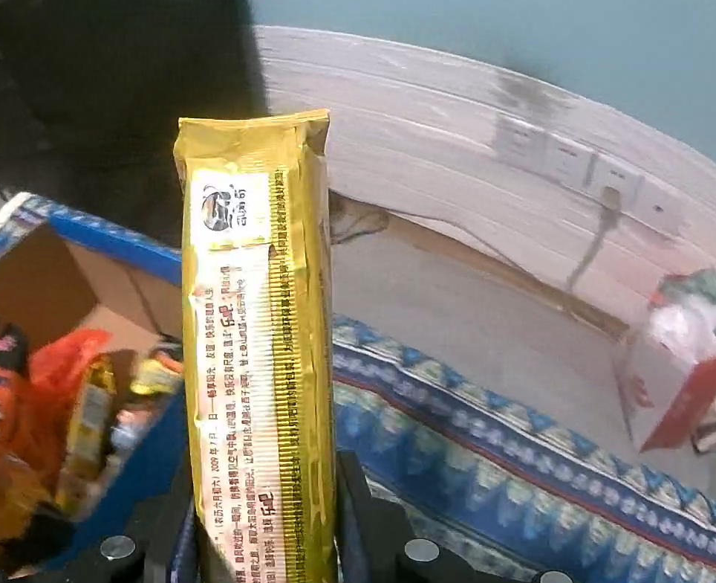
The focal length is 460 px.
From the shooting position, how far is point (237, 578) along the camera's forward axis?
7.7 cm

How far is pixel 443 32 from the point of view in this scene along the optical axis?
2.122 feet

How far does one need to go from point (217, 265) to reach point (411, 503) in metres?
0.230

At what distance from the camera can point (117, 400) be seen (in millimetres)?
299

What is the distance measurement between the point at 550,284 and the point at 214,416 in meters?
0.874

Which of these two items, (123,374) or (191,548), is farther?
(123,374)

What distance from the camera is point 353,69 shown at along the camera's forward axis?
780mm

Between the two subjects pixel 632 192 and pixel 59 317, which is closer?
pixel 59 317

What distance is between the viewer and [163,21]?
2.050 ft

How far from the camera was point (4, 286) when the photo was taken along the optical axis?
28.9 centimetres

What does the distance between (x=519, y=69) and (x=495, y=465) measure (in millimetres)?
595

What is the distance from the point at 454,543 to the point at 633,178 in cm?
63.0

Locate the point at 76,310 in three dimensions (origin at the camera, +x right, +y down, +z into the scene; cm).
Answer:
(-25.6, 1.2, 36.5)

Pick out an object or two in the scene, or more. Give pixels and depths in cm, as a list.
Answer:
- long gold biscuit packet [259,403]: 8.8 cm
- blue patterned cloth [549,485]: 27.1 cm
- box [133,470]: 17.9 cm

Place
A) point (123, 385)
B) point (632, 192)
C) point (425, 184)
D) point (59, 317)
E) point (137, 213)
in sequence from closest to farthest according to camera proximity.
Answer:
point (123, 385) → point (59, 317) → point (632, 192) → point (137, 213) → point (425, 184)

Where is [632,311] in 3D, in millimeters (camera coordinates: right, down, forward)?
(530, 19, 765)

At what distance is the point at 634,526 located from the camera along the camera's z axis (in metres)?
0.246

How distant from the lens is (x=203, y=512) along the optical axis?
0.080 m
